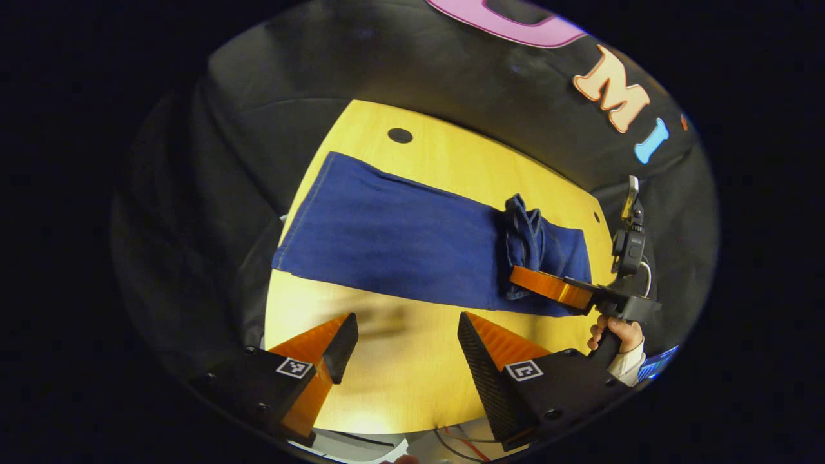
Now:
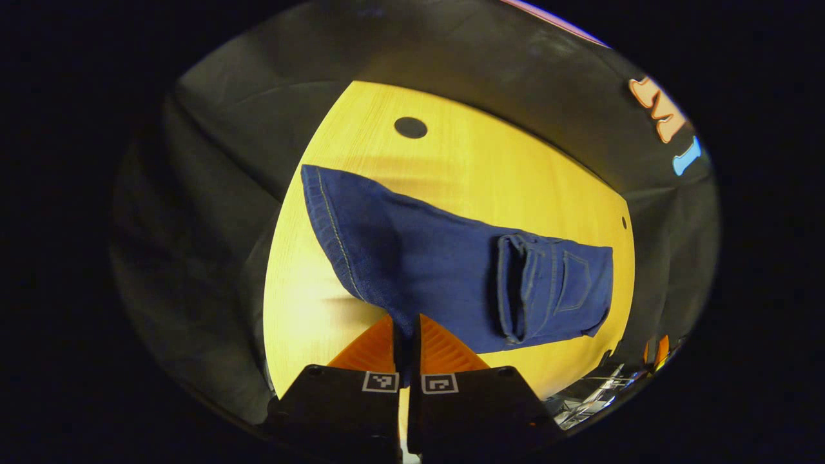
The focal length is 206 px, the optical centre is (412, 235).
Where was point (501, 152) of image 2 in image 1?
[473, 155]
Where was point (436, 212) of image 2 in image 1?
[423, 192]
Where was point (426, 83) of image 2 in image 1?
[412, 103]
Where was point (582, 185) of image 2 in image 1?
[549, 182]
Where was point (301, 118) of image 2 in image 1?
[308, 131]
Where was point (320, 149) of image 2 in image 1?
[331, 148]
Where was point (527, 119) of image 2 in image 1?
[493, 129]
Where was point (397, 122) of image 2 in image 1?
[389, 131]
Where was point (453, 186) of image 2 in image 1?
[435, 177]
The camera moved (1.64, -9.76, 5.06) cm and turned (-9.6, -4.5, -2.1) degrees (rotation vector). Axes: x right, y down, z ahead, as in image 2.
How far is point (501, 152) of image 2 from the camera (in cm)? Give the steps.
In image 1: (473, 155)
Lens distortion: too large to triangulate
Depth by eye ≈ 32.3 cm
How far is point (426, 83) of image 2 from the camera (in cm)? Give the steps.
In image 1: (412, 103)
Lens distortion: too large to triangulate
Depth by eye ≈ 27.8 cm
